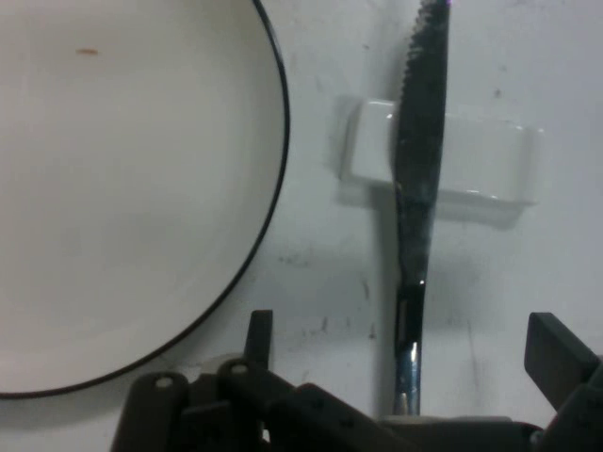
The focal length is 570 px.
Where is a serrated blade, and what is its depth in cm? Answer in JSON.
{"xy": [417, 157], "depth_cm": 20.4}
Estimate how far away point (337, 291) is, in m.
0.21
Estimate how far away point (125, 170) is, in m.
0.21
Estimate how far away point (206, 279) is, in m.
0.20
